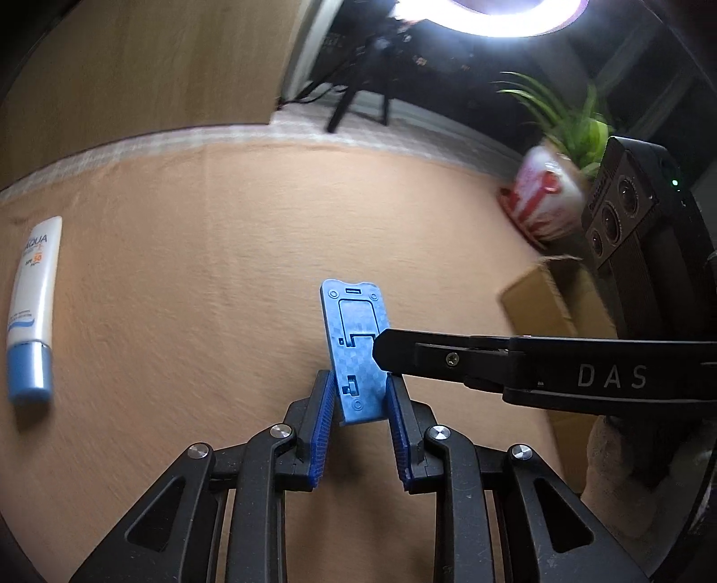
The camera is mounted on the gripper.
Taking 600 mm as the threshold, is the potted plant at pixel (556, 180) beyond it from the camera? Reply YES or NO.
NO
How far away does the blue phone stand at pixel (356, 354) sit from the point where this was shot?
The photo places the blue phone stand at pixel (356, 354) at a depth of 133 mm.
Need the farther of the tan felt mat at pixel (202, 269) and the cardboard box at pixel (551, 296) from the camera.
When the tan felt mat at pixel (202, 269) and the cardboard box at pixel (551, 296) are compared by camera distance, the farther is the cardboard box.
